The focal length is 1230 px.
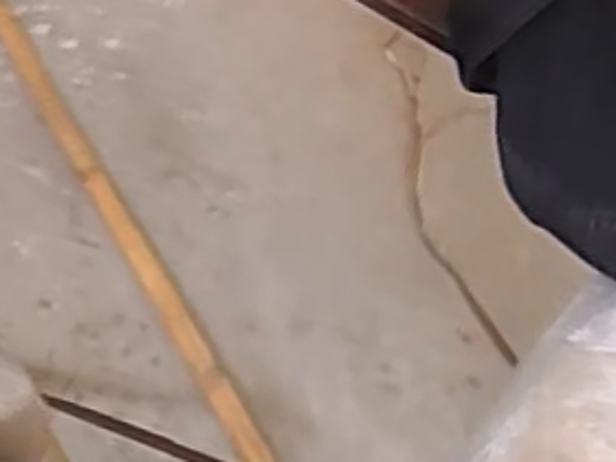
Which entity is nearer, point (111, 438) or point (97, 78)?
point (111, 438)

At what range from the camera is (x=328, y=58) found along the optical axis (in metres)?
1.491

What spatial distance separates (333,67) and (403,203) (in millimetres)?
189

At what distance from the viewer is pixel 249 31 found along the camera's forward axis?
4.974 feet

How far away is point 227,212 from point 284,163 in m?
0.103

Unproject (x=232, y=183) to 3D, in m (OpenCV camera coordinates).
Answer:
(-0.086, -0.054, 1.418)

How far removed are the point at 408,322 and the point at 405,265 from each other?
0.067m

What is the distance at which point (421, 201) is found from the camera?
4.754 feet

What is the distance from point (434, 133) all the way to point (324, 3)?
21.3 cm

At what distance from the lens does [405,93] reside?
1468 mm

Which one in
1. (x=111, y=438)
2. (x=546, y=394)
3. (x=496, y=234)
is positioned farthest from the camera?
(x=496, y=234)

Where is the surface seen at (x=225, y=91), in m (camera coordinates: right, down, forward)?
(-0.100, -0.170, 1.501)

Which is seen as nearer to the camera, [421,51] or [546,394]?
[546,394]

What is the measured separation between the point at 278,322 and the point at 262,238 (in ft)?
0.388

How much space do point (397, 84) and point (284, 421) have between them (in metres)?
0.420

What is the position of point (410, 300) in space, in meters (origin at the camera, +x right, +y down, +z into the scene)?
(0.119, 0.080, 1.439)

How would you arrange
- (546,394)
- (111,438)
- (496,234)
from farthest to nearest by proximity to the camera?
1. (496,234)
2. (111,438)
3. (546,394)

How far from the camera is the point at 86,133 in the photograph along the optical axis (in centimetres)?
144.7

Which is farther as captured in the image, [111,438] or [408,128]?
[408,128]

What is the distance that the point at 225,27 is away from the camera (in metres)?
1.531

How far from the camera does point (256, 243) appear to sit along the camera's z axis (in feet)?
4.637

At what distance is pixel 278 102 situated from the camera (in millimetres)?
1489

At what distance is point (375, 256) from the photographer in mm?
1454
